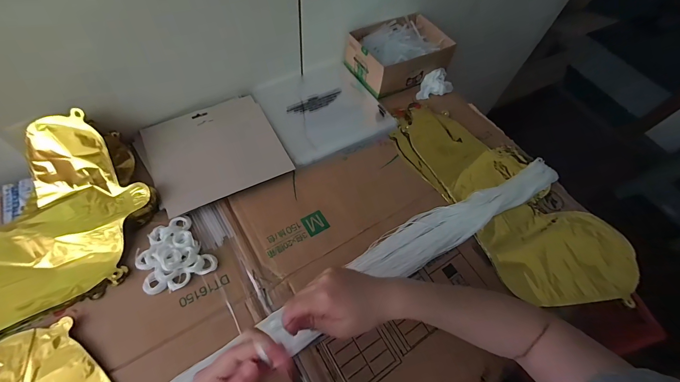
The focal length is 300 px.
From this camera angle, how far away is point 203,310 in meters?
0.381

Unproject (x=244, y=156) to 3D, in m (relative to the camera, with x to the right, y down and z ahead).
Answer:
(-0.135, -0.049, 0.420)

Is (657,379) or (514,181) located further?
(514,181)

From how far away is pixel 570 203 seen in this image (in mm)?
526

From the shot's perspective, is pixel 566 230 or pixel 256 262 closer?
pixel 256 262

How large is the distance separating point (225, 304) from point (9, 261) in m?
0.276

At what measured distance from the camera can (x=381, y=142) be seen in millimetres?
539

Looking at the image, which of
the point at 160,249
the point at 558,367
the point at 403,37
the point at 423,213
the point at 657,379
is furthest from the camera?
the point at 403,37

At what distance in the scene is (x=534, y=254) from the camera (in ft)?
1.509

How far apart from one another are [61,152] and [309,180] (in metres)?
0.349

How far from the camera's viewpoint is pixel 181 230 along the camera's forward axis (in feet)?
1.369

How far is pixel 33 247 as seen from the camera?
0.387 meters

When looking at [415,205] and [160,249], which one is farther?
[415,205]

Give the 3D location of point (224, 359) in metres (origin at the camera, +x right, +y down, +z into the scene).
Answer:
(-0.092, 0.134, 0.236)

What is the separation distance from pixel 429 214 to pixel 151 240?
40.6 centimetres

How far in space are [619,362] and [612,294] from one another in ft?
0.720

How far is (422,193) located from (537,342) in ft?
0.812

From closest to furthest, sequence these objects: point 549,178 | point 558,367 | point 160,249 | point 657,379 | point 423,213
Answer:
point 657,379, point 558,367, point 160,249, point 423,213, point 549,178

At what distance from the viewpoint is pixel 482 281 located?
437 millimetres

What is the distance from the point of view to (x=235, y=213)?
45.0cm

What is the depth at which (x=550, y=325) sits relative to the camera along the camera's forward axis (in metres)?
0.337

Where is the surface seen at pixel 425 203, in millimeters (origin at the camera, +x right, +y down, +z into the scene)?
(139, 20, 487)

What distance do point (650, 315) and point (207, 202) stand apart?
1.054 metres
